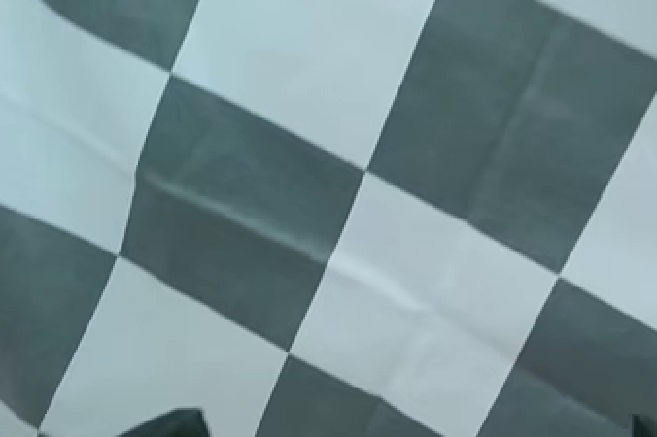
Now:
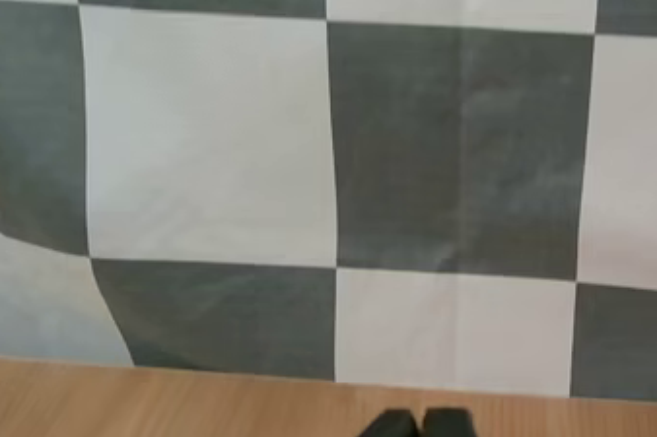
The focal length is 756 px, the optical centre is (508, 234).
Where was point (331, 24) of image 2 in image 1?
[291, 357]
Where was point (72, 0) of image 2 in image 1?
[115, 252]
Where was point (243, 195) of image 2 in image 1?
hidden
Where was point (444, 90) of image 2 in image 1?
[352, 432]
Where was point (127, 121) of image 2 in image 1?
[114, 349]
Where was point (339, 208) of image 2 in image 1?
out of view
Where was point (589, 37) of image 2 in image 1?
out of view
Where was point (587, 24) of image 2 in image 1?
out of view
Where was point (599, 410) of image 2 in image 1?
out of view
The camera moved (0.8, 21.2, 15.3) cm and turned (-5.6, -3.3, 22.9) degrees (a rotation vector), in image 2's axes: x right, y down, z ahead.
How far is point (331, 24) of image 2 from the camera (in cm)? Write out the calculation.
Same point in image 1: (291, 357)
Lens distortion: small
Without the rotation = (291, 357) rotated by (5.6, 3.3, -22.9) degrees = (388, 347)
Parallax in y = 347 − 24 = 323 px
Pixels from centre = 347 − 234 = 113 px
Depth = (focal length × move down − pixels from centre × move ahead) / parallax = (756 × 21.2 − 113 × 15.3) / 323 = (16027.2 − 1728.9) / 323 = 14298.3 / 323 = 44.3 cm
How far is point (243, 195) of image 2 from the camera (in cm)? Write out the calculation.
Same point in image 1: hidden, so can't triangulate
Estimated depth ≈ 47.9 cm
